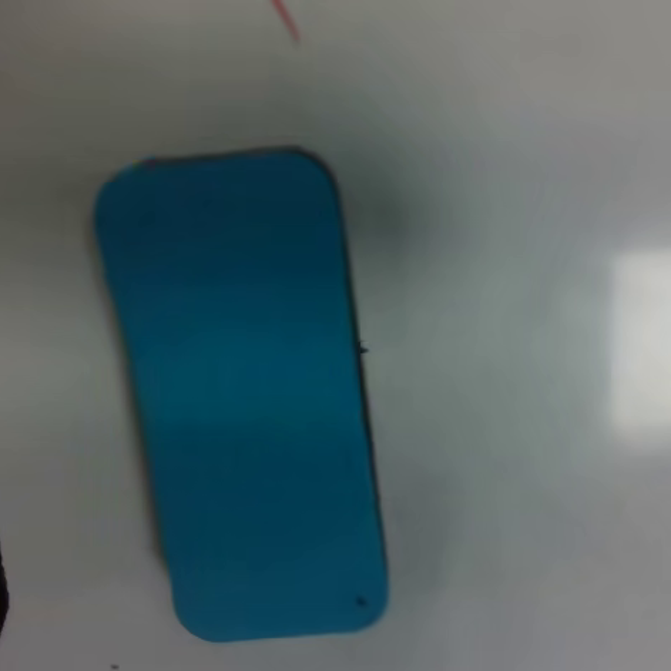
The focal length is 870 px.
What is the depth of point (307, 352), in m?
0.192
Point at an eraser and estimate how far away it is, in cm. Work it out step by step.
Position in the image: (245, 392)
Opposite edges: (134, 414), (362, 377)
Apparent span = sqrt((362 - 134)^2 + (414 - 377)^2) = 231 px
Actual span: about 5.2 cm
Depth = focal length * actual span / apparent span = 870 * 5.2 / 231 = 19.6 cm
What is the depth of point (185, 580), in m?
0.204
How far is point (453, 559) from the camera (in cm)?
22.1
